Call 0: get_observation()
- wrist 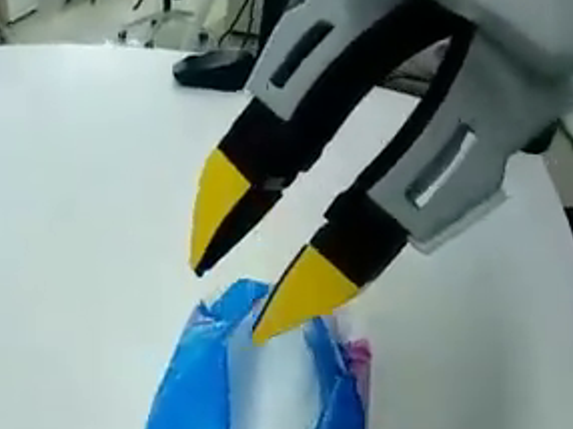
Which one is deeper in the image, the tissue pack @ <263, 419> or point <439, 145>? The tissue pack @ <263, 419>.
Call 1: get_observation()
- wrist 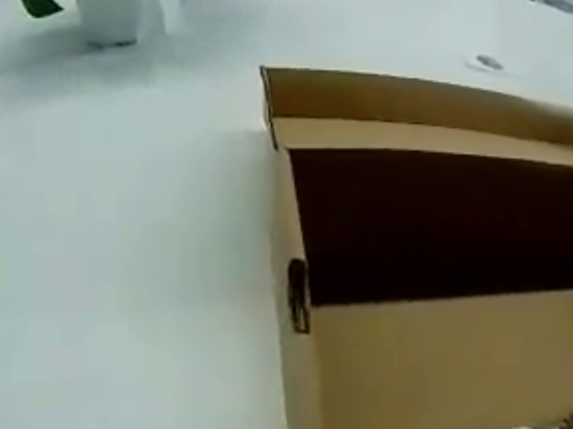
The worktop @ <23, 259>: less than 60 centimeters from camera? Yes.
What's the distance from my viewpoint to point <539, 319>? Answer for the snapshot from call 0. Roughly 26.2 centimeters.
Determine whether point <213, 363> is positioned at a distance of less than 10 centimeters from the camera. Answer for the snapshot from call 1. No.
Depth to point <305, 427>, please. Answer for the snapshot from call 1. Roughly 10.5 centimeters.
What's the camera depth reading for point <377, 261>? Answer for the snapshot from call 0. Roughly 12.0 centimeters.
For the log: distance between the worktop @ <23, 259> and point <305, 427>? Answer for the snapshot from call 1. Roughly 23.8 centimeters.
